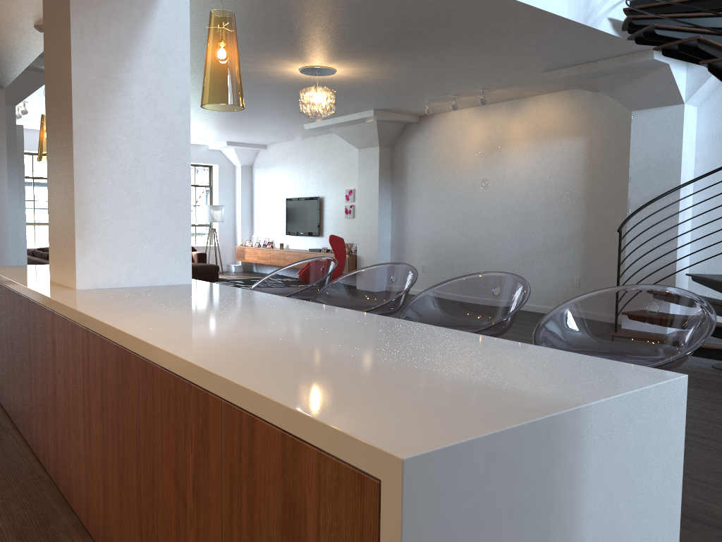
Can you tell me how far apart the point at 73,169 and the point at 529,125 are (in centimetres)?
698

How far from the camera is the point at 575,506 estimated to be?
1218 mm

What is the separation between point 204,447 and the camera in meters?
1.50

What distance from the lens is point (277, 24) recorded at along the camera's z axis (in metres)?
5.65

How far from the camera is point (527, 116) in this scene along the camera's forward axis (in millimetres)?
8763

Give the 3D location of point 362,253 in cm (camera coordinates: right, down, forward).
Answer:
(2, -33, 1135)

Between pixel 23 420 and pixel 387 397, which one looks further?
pixel 23 420

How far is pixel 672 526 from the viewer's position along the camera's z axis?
4.85 ft

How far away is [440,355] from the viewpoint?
65.3 inches

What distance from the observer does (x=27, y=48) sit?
475 centimetres

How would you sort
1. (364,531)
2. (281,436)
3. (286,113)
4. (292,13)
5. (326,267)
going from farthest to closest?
(286,113) > (292,13) > (326,267) > (281,436) > (364,531)

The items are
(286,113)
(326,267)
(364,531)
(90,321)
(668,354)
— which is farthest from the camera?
(286,113)

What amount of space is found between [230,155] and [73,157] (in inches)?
477

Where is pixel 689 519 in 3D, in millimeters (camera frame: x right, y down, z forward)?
(1360, 1030, 2591)

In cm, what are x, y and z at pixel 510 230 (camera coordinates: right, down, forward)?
(217, -59, 905)

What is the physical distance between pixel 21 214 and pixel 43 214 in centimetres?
535

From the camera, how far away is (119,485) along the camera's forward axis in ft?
6.76

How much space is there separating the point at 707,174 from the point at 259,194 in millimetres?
10545

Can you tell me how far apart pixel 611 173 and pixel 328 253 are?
578cm

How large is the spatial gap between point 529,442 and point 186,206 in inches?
107

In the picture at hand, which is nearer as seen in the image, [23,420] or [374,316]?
[374,316]

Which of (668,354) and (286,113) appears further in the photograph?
(286,113)

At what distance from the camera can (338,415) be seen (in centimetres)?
113
